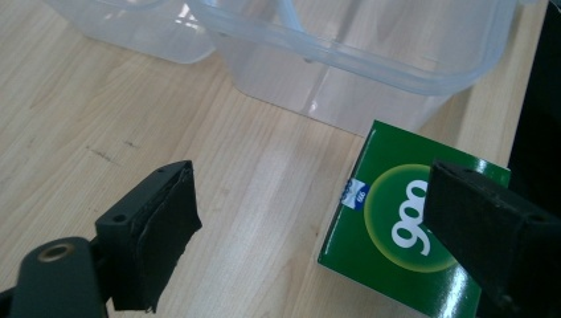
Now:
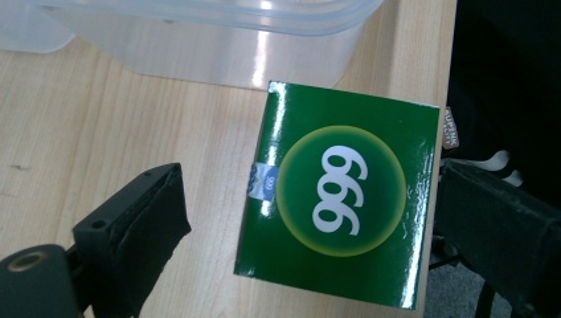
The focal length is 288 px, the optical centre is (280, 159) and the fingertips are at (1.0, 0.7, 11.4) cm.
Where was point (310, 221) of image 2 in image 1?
[389, 235]
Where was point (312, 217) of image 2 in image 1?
[391, 232]
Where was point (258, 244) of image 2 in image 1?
[343, 243]
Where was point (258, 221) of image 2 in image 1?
[346, 225]
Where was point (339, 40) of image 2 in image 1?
[428, 103]
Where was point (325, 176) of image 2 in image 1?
[407, 201]
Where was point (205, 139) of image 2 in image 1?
[287, 158]
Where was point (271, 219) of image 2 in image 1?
[357, 225]
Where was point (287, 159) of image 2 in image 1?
[378, 182]
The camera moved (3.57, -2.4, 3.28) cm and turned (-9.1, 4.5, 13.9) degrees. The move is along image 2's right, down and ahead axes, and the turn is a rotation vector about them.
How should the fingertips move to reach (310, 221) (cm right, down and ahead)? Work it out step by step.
In image 1: (389, 235)
Lens distortion: small
Corrected for the turn = (389, 235) rotated by (9.1, -4.5, -13.9) degrees = (371, 163)
Disparity in x = 371 - 310 = 61 px
Pixels from centre = 371 - 280 = 91 px
Depth = (focal length * move right - pixels from centre * move ahead) / disparity = (288 * 3.57 - 91 * 3.28) / 61 = (1028.16 - 298.48) / 61 = 729.68 / 61 = 12.0 cm
Right of the camera = (x - centre x) * depth / focal length = (310 - 280) * 12.0 / 288 = 1.2 cm
Down from the camera = (y - centre y) * depth / focal length = (221 - 159) * 12.0 / 288 = 2.6 cm
Offset = (right, down, depth) - fingertips = (1.2, 2.6, 12.0) - (1.0, 0.7, 11.4) = (0.2, 1.9, 0.6) cm
Between the fingers? no
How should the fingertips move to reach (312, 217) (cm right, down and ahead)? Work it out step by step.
In image 1: (391, 232)
Lens distortion: small
Corrected for the turn = (391, 232) rotated by (9.1, -4.5, -13.9) degrees = (372, 159)
Disparity in x = 372 - 312 = 60 px
Pixels from centre = 372 - 280 = 92 px
Depth = (focal length * move right - pixels from centre * move ahead) / disparity = (288 * 3.57 - 92 * 3.28) / 60 = (1028.16 - 301.76) / 60 = 726.4 / 60 = 12.1 cm
Right of the camera = (x - centre x) * depth / focal length = (312 - 280) * 12.1 / 288 = 1.3 cm
Down from the camera = (y - centre y) * depth / focal length = (217 - 159) * 12.1 / 288 = 2.4 cm
Offset = (right, down, depth) - fingertips = (1.3, 2.4, 12.1) - (1.0, 0.7, 11.4) = (0.3, 1.7, 0.7) cm
Between the fingers? no
